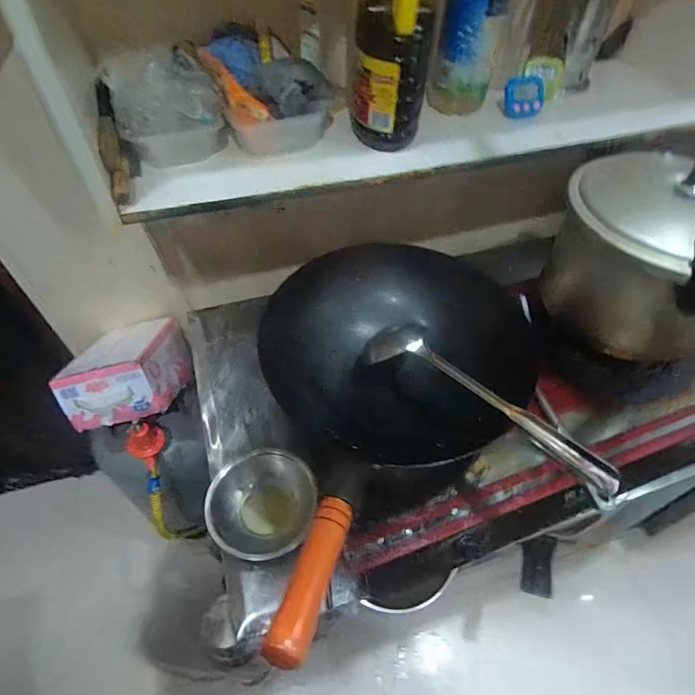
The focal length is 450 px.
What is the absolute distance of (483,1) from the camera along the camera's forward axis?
626 millimetres

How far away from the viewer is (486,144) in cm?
71.3

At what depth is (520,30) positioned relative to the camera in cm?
73.4

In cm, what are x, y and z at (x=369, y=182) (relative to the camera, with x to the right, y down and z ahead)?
(3.2, -23.9, 64.7)

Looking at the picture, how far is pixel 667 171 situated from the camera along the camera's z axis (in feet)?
1.960

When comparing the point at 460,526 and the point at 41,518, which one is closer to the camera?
the point at 460,526

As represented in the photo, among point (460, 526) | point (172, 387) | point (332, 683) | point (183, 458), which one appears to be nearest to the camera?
point (460, 526)

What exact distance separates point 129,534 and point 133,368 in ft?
3.170

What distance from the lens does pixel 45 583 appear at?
1359mm

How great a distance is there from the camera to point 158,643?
1.229 m

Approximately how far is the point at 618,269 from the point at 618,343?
0.364 feet

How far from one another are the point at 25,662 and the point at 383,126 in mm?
1657

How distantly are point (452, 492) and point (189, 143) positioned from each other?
23.88 inches

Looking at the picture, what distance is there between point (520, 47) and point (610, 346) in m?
0.531

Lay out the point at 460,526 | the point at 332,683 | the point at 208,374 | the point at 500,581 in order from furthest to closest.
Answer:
1. the point at 500,581
2. the point at 332,683
3. the point at 208,374
4. the point at 460,526

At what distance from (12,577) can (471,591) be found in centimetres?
135.5

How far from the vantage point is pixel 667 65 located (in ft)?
2.723

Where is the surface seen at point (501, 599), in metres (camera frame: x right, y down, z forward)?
(0.449, 0.733, 1.303)

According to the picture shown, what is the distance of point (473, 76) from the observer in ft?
2.285

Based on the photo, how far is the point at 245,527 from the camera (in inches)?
25.49

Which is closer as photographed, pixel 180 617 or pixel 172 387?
pixel 172 387

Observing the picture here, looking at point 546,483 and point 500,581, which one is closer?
point 546,483

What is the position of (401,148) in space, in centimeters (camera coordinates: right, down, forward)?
(8.8, -32.1, 71.9)
